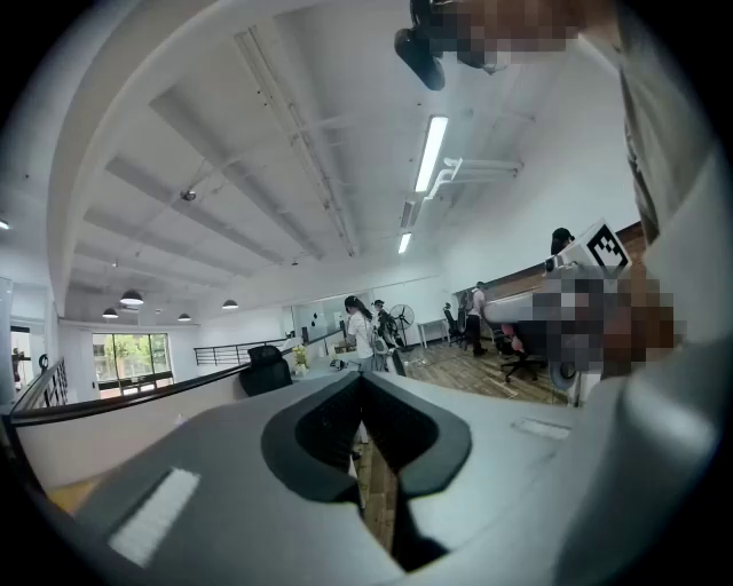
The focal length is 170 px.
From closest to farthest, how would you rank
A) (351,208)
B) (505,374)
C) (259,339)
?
(505,374)
(351,208)
(259,339)

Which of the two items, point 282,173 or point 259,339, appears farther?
point 259,339

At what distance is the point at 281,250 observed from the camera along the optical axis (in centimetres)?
511.1

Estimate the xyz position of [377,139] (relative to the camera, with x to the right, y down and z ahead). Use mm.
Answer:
(205, -2090, 1909)

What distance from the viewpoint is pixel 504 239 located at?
103.33 inches

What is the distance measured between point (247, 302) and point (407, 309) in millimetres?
5603

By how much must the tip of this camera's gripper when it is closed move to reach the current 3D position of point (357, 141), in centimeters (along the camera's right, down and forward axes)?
(-7.0, -211.8, 182.3)

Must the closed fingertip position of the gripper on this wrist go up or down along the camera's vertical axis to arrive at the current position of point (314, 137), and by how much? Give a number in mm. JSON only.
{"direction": "up", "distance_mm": 1959}

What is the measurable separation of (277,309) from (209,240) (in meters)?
3.031

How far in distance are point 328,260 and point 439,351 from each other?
14.624ft

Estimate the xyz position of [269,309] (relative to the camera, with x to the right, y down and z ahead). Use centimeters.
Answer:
(-322.3, 64.3, 557.2)

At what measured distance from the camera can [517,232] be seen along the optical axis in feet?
7.502

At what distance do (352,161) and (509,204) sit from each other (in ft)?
9.006

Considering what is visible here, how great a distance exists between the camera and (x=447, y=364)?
3129 mm

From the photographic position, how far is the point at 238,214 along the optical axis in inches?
119.91

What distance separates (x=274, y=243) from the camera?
4610 mm

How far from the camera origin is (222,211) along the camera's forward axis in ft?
9.121

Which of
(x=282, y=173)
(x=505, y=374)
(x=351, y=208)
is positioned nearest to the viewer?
(x=505, y=374)

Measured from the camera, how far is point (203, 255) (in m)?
3.825

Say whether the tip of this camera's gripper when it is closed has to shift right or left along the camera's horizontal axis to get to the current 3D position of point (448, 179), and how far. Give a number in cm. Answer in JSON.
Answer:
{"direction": "right", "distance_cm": 116.0}

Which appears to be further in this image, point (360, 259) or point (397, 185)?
point (360, 259)

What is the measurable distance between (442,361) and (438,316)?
2135 mm

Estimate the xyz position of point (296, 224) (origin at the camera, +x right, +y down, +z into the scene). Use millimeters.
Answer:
(-1616, -1620, 3907)

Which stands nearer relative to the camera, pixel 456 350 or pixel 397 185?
pixel 397 185

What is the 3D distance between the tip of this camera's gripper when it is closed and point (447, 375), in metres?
3.209

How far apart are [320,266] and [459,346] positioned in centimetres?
494.8

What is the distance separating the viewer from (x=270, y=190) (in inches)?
104.26
